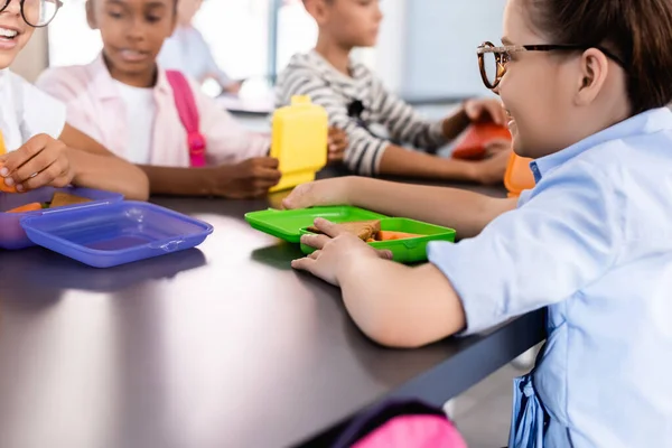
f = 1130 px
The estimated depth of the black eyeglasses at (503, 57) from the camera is 103.5cm.
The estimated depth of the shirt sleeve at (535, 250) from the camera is 90.2cm.
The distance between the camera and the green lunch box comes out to 121.9cm.
